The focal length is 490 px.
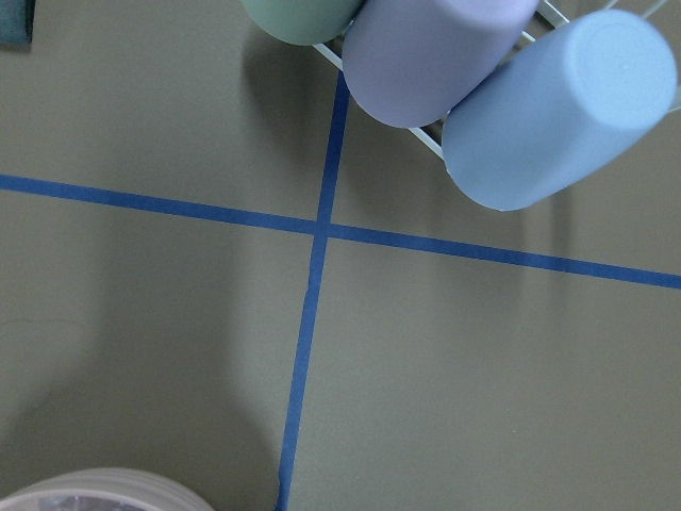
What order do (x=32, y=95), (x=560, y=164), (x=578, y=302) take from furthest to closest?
(x=578, y=302), (x=32, y=95), (x=560, y=164)

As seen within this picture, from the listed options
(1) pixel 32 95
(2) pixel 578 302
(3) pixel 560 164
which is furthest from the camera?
(2) pixel 578 302

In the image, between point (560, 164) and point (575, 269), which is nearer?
point (560, 164)

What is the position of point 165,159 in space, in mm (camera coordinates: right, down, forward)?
(-124, -67, 346)

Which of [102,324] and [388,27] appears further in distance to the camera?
[102,324]

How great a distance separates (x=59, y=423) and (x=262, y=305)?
0.166 m

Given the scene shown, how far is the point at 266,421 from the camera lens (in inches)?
14.09

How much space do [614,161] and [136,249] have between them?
35.9cm

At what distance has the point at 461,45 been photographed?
0.717ft

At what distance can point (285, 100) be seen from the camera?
1.152 feet

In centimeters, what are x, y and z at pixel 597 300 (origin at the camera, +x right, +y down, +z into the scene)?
(19.6, 3.6, 37.4)

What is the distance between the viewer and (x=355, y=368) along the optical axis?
1.187 ft

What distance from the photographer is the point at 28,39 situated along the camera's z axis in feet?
1.095

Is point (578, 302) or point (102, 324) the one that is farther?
point (578, 302)

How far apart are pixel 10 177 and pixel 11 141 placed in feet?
0.082

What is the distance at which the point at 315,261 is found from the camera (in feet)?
1.171

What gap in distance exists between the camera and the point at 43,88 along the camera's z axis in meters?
0.338

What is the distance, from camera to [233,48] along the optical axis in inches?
13.66

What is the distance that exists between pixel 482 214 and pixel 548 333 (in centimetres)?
10.4

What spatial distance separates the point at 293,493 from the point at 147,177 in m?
0.252

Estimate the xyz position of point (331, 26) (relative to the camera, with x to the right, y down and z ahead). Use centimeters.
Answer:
(-0.5, -12.6, 27.2)

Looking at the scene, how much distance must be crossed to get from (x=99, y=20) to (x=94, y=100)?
55mm

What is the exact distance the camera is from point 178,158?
34.7 cm
